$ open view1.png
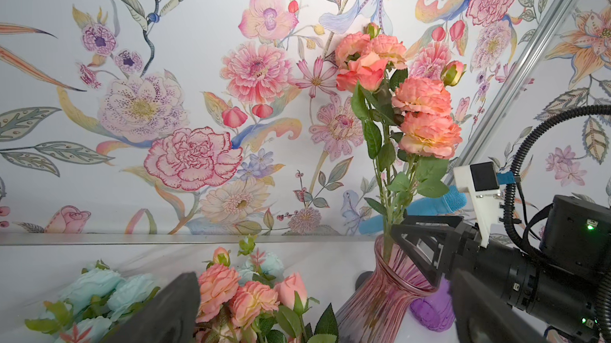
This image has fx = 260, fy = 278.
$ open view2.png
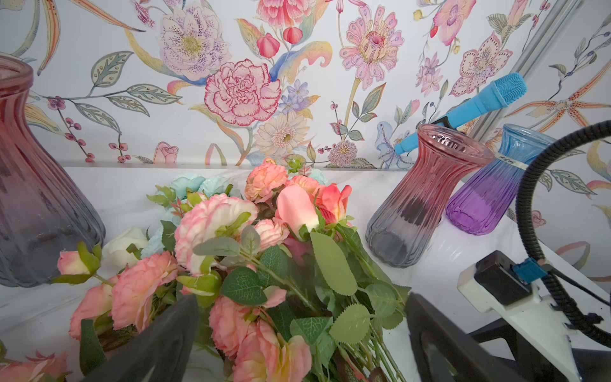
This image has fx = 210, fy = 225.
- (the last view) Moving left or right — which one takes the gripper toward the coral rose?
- Left
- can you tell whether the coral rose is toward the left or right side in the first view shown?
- Right
